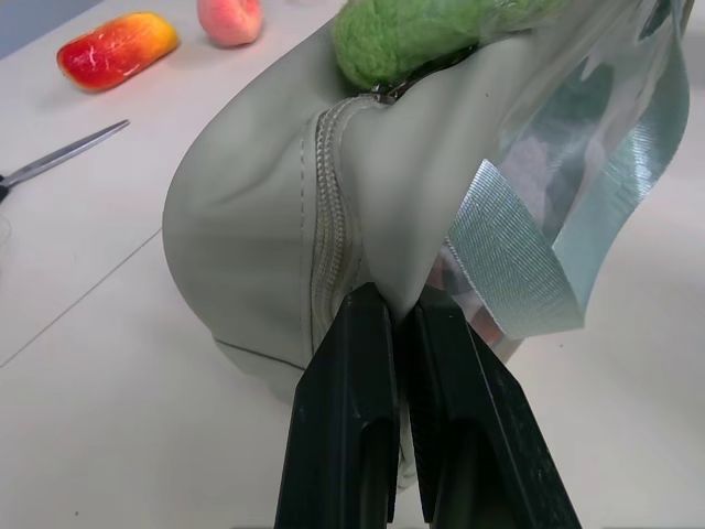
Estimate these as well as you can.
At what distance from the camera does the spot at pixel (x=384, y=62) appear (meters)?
0.098 m

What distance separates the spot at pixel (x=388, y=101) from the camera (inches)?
3.8 in

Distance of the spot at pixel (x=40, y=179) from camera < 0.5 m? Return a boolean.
True

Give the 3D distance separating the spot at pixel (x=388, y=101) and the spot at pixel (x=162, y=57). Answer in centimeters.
41.8 cm

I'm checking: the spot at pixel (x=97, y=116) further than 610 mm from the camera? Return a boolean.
False

